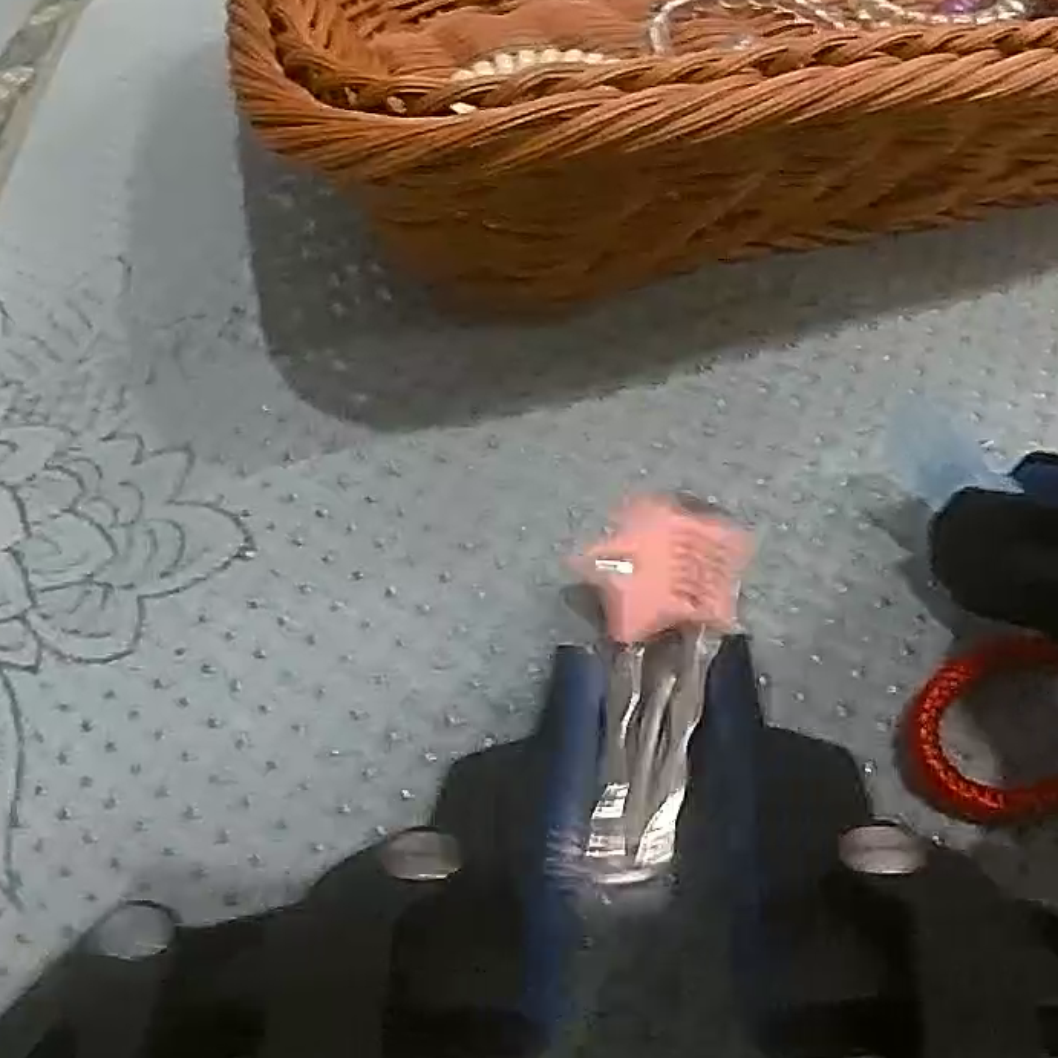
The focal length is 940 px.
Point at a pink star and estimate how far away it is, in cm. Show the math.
Location: (669, 565)
Endpoints: (580, 553), (736, 594)
Apparent size = sqrt((736 - 580)^2 + (594 - 553)^2) = 161 px
Real size: about 2.3 cm
Depth = focal length * real size / apparent size = 940 * 2.3 / 161 = 13.4 cm
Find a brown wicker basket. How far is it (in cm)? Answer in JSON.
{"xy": [925, 103], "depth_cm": 13.3}
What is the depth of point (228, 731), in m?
0.121
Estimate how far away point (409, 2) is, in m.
0.250
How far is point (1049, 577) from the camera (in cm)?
10.9
